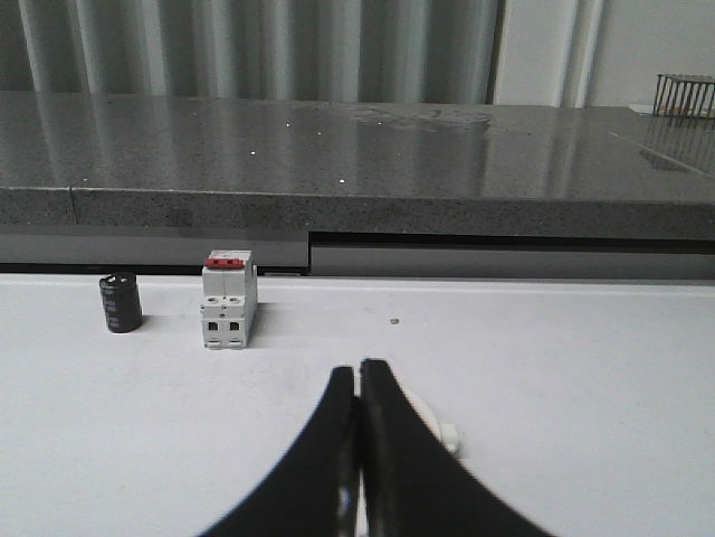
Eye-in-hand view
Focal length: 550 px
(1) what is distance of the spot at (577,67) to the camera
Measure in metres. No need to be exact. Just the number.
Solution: 1.07
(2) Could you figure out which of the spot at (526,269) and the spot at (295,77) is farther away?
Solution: spot at (295,77)
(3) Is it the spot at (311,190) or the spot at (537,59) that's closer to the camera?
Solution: spot at (311,190)
